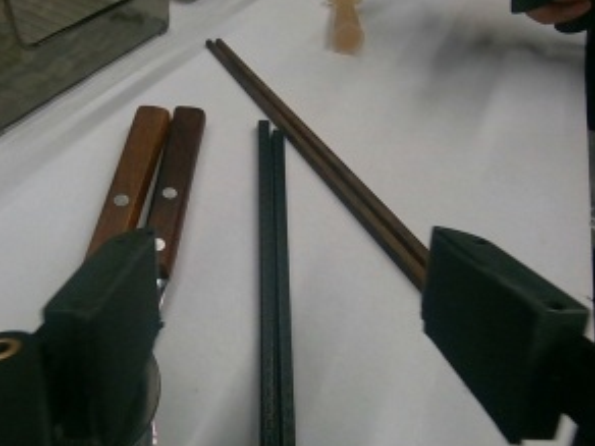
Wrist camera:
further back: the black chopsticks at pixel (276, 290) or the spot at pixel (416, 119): the spot at pixel (416, 119)
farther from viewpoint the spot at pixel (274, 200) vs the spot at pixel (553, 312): the spot at pixel (274, 200)
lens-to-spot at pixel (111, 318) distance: 2.7 inches
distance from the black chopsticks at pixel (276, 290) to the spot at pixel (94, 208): 3.3 inches
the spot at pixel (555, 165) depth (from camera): 10.4 inches
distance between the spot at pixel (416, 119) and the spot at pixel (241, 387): 7.5 inches
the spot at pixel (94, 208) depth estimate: 7.0 inches
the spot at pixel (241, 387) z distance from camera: 5.6 inches
